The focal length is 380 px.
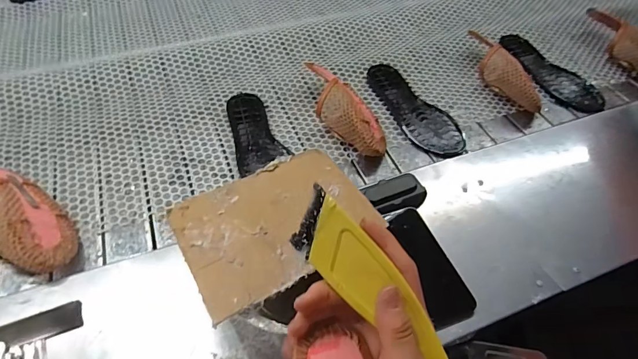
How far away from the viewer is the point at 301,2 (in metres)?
0.93

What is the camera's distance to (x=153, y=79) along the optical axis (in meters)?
0.74

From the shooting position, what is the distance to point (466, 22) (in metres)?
0.88

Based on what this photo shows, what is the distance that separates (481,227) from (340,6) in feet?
2.10

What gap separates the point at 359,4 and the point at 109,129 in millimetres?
627

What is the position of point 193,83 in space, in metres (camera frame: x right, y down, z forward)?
(-0.243, -0.186, 0.745)

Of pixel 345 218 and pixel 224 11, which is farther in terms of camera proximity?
pixel 224 11

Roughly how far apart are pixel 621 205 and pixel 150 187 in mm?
706

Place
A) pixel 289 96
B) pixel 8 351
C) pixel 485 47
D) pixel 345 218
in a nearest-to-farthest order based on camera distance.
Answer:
pixel 345 218
pixel 8 351
pixel 289 96
pixel 485 47

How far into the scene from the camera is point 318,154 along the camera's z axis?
514 millimetres

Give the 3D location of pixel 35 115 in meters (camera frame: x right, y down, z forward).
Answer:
(-0.506, -0.114, 0.685)

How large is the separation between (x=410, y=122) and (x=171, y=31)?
554 millimetres

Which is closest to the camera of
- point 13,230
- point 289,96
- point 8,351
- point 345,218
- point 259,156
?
point 345,218

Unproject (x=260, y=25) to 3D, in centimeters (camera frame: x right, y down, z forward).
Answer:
(-13.0, -34.4, 85.6)

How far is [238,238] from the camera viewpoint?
1.414 ft

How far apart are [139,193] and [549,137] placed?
674mm

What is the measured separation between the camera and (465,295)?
0.47 meters

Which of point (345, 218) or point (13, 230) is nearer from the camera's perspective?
point (345, 218)

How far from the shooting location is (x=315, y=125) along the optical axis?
689 millimetres

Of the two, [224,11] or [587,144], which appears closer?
[587,144]

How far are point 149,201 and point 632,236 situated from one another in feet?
2.26

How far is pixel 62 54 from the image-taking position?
2.560 ft

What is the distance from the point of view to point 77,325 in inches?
17.36
